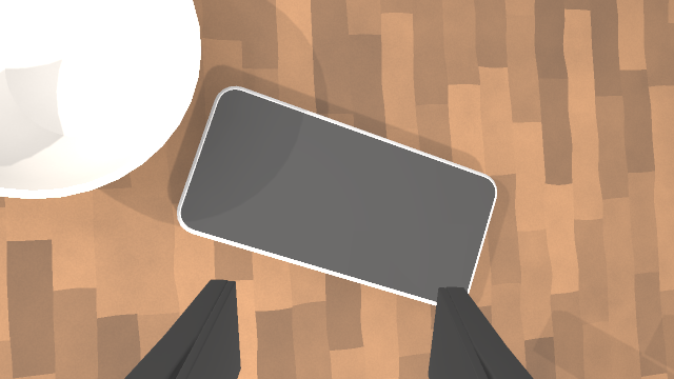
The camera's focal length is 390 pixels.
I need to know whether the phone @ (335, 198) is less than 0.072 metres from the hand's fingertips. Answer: No.
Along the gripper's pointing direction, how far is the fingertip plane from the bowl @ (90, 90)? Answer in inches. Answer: 3.9 inches.
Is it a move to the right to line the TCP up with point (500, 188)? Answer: Yes.
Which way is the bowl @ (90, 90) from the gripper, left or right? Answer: Left.
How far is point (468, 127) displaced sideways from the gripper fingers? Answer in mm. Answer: Right 67 millimetres.
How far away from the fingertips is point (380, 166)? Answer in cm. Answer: 10.9 centimetres.
